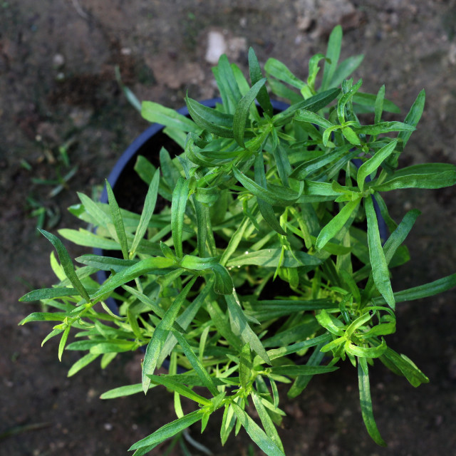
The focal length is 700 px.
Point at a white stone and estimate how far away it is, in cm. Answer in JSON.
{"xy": [215, 47], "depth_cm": 62.4}
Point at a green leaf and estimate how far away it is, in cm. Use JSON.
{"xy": [162, 335], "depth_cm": 37.8}
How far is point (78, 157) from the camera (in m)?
0.623
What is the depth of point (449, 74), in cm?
61.7
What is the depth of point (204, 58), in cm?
62.6
